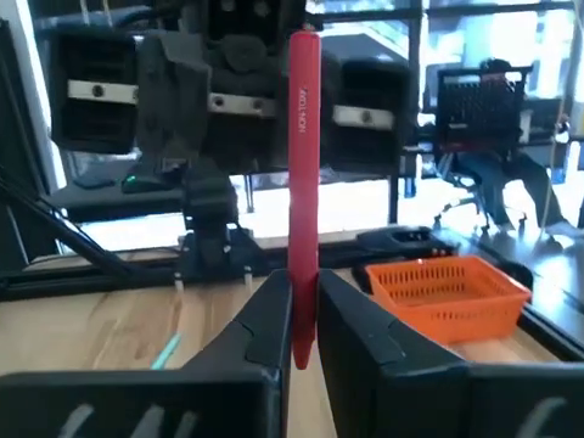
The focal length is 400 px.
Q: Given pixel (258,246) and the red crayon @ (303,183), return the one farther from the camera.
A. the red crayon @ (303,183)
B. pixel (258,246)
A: B. pixel (258,246)
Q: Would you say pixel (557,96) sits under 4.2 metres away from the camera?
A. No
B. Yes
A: B. Yes
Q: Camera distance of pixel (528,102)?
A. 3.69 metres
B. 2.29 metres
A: B. 2.29 metres
